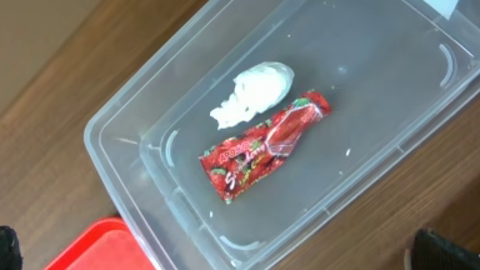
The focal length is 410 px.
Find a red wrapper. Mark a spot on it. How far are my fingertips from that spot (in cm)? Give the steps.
Where the fingertips would meet: at (212, 247), depth ≈ 9.5 cm
Red wrapper: at (249, 155), depth ≈ 39.4 cm
Ahead = object depth − fingertip depth = 39.4 − 9.5 = 29.9 cm
Right of the fingertips ≈ 3.5 cm
Down from the fingertips ≈ 2.1 cm
Straight-line distance = √(ahead² + right² + down²) = √(29.9² + 3.5² + 2.1²) = 30.2 cm
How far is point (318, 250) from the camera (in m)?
0.364
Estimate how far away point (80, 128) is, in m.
0.501
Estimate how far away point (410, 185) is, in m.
0.348
